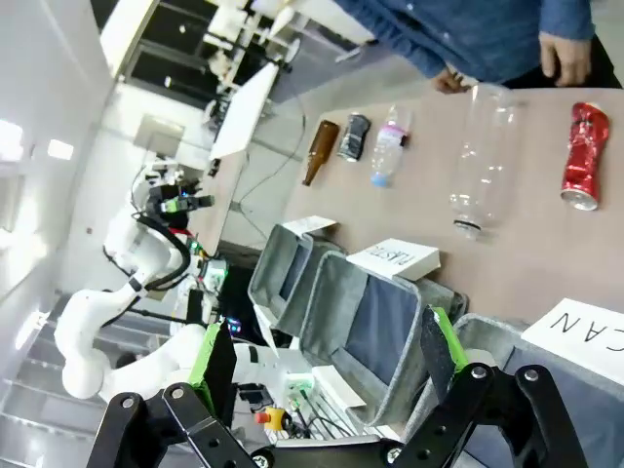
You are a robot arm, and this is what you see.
<question>Is the surface at <217, 65> located more distant from the camera compared to the surface at <604, 290>?</question>
<answer>Yes.</answer>
<question>Is the surface at <345, 308> located more distant from the camera compared to the surface at <153, 97>?</question>
<answer>No.</answer>
<question>Is the surface at <54, 195> located more distant from the camera compared to the surface at <403, 147>?</question>
<answer>Yes.</answer>
<question>Checking: how far is the surface at <217, 65> from the surface at <604, 290>?</question>
<answer>16.7 feet.</answer>
<question>Measure the surface at <153, 97> to the surface at <345, 308>, straight line.</question>
<answer>17.1 feet.</answer>
